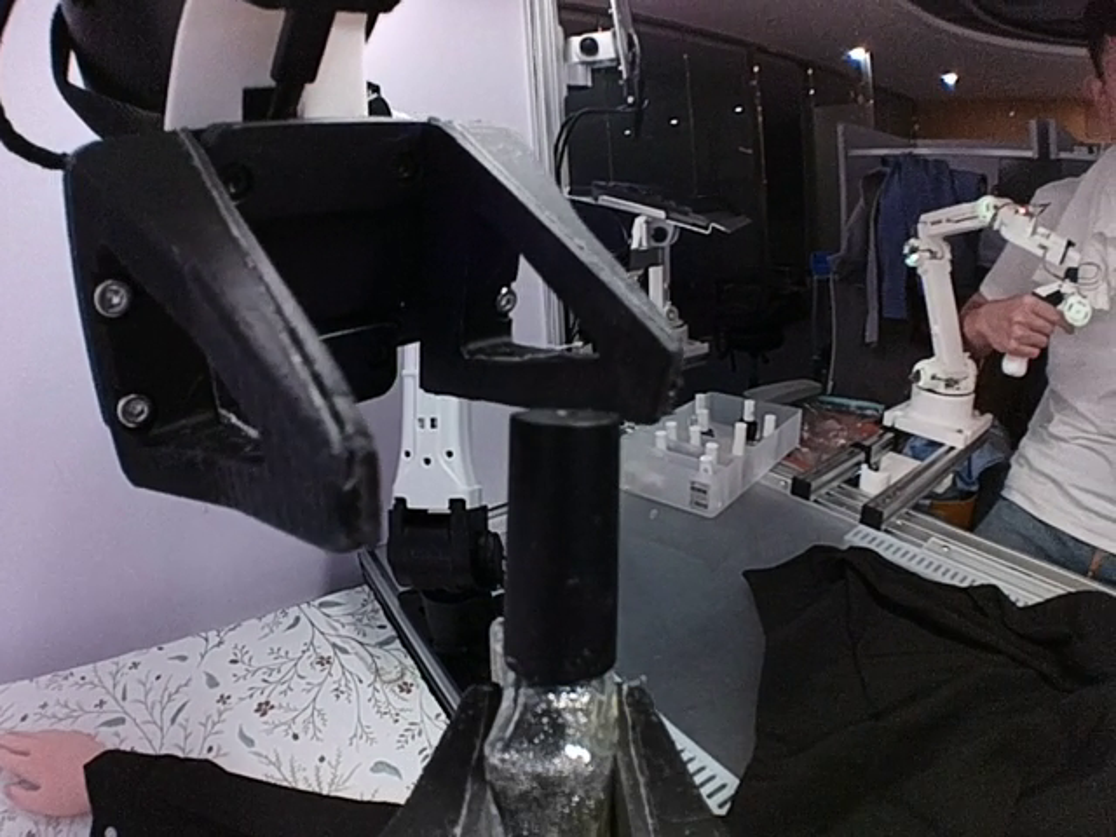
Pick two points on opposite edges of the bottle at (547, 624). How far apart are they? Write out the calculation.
Actual size ≈ 1.5 cm
Edge pixels: (504, 624), (616, 624)
Size in the image = 616 − 504 = 112 px
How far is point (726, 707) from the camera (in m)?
0.409
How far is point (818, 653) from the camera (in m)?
0.431
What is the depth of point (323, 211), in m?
0.114
